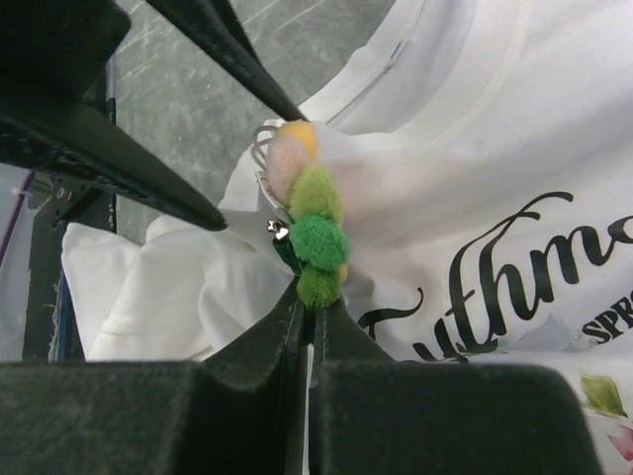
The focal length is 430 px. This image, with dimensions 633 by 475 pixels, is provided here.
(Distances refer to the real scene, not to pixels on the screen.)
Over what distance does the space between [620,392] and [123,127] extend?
0.404 m

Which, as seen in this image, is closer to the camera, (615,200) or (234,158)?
(615,200)

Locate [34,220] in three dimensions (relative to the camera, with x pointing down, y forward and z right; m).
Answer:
(-0.017, 0.432, -0.280)

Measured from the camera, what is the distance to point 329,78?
0.244m

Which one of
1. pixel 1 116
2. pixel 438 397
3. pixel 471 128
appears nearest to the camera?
pixel 438 397

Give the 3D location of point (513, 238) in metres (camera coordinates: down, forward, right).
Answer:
(0.000, 0.138, 0.065)

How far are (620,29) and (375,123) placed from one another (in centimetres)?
10.2

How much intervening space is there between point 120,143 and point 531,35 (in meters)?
0.165

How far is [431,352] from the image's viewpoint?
135mm

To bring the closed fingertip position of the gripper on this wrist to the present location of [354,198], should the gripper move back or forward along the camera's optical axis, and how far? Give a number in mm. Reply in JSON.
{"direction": "forward", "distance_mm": 23}

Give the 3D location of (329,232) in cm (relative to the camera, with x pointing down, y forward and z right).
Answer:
(-0.1, 10.9, 0.3)

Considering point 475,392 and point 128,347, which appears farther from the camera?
point 128,347

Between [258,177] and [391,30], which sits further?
[391,30]

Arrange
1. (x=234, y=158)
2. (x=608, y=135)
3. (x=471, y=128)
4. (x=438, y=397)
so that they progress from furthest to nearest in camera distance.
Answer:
1. (x=234, y=158)
2. (x=471, y=128)
3. (x=608, y=135)
4. (x=438, y=397)

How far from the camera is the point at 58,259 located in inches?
14.49

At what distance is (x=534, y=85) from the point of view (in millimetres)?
164

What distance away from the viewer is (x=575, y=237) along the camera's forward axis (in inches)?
4.88

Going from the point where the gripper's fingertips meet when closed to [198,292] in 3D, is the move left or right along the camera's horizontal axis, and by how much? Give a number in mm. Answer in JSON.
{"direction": "left", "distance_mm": 61}

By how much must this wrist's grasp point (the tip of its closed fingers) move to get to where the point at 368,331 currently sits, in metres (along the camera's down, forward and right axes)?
(0.015, 0.001, 0.018)

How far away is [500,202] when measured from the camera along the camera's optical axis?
155 millimetres

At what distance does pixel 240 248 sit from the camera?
0.174m

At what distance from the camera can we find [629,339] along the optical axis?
11.8cm

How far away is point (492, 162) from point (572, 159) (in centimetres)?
2.7

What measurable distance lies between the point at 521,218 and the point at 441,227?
0.029 metres

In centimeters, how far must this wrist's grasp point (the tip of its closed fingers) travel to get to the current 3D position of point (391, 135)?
8.7

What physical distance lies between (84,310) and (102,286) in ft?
0.057

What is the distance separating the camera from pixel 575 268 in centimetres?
11.8
